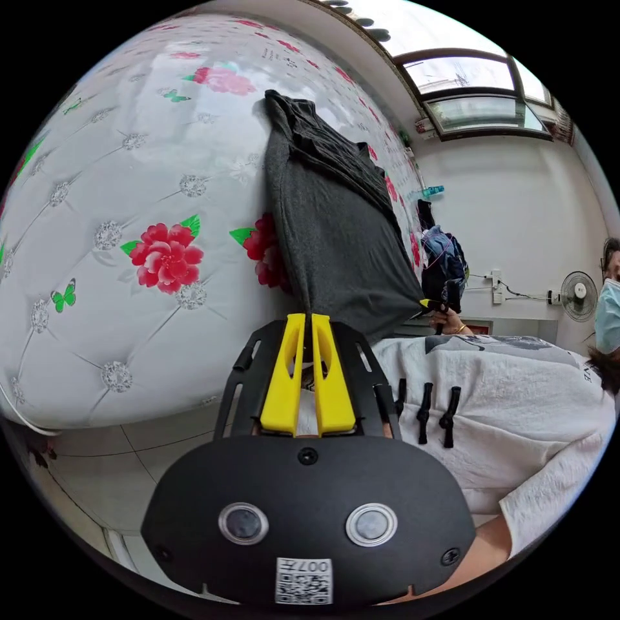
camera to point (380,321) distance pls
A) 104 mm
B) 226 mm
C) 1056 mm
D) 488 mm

D

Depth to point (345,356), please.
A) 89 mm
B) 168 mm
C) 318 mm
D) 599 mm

A

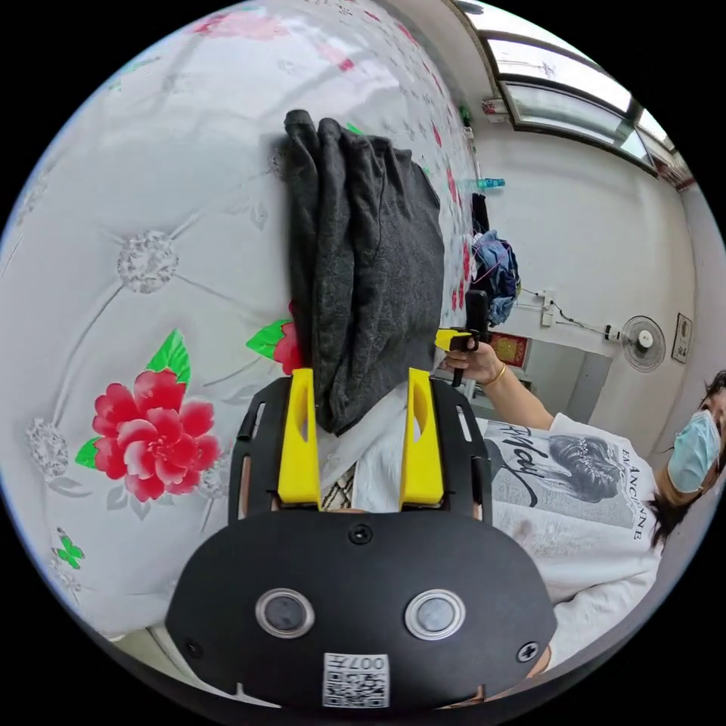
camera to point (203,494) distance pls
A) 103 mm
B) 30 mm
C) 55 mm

A

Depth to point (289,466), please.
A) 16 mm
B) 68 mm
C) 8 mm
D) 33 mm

B

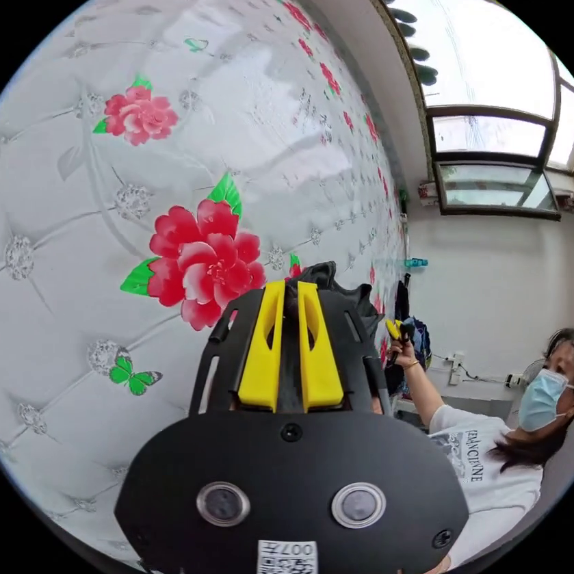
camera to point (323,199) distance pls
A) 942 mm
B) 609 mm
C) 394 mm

C

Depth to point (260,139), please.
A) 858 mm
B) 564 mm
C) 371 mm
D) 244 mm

D

